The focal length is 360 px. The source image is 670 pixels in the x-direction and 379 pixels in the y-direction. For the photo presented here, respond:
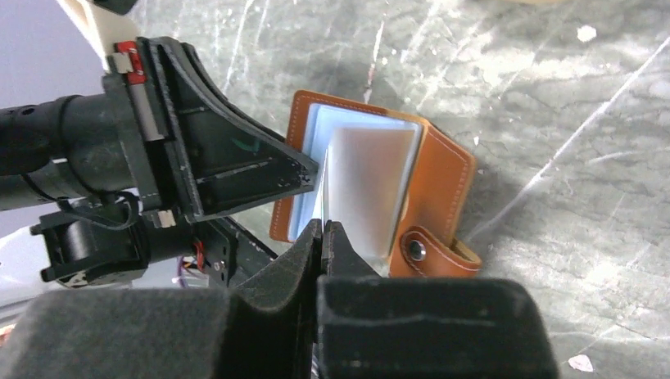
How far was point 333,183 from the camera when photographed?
214 millimetres

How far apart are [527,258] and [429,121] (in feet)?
0.311

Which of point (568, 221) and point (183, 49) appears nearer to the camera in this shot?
point (568, 221)

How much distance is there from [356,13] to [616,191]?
0.616 ft

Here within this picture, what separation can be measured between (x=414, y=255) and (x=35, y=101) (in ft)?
1.999

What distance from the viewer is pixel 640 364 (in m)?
0.160

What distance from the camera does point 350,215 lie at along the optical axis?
215mm

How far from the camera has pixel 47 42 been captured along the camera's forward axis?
0.512 meters

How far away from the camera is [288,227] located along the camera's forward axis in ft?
0.803

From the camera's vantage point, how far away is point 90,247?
1.142ft

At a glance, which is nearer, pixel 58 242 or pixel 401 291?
pixel 401 291

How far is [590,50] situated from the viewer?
156mm

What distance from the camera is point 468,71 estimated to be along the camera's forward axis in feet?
0.643

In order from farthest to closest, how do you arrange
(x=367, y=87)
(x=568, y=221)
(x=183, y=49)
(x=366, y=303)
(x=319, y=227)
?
(x=367, y=87) > (x=183, y=49) > (x=568, y=221) > (x=319, y=227) > (x=366, y=303)

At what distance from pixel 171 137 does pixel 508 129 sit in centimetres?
18.1

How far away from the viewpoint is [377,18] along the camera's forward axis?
0.233m

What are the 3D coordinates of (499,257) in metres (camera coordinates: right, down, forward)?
(0.093, 0.038, 0.199)

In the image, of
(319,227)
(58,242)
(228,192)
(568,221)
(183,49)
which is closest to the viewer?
(319,227)

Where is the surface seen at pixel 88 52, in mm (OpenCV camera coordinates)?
(-382, -212, 550)

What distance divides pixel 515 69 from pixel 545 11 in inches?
1.10

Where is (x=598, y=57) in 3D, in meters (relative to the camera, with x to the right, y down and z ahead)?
(0.118, -0.059, 0.155)

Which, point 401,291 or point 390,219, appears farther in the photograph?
point 390,219

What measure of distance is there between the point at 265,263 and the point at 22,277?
21.5 centimetres
